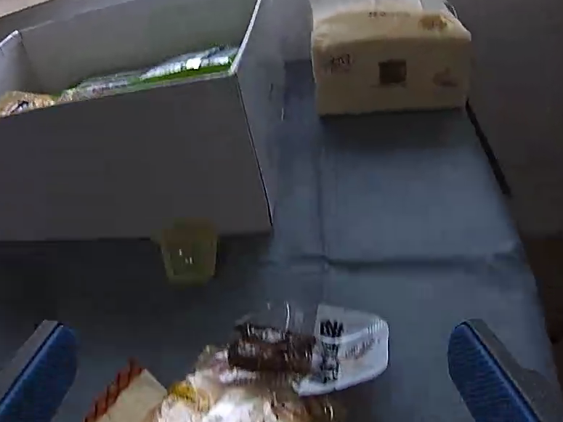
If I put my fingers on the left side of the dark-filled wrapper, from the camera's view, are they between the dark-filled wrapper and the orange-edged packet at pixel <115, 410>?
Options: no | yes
yes

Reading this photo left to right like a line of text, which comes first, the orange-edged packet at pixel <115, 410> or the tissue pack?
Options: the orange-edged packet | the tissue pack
the orange-edged packet

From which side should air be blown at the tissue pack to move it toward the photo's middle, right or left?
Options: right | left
right

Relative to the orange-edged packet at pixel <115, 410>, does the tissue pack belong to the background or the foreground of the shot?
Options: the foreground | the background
the background

